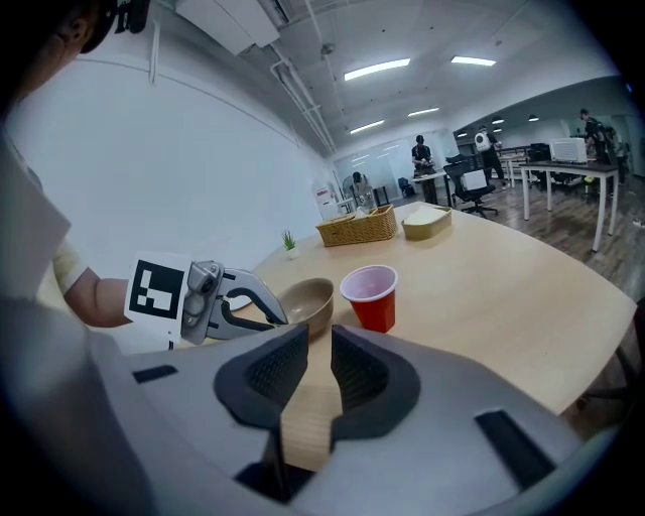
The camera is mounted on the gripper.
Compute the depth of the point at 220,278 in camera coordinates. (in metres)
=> Approx. 0.16 m.
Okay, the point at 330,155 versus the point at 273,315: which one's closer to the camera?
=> The point at 273,315.
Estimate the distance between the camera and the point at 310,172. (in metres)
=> Approx. 2.87 m.
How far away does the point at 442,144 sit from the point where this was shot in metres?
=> Approx. 3.48 m.
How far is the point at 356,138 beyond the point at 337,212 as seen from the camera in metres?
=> Approx. 1.55 m.
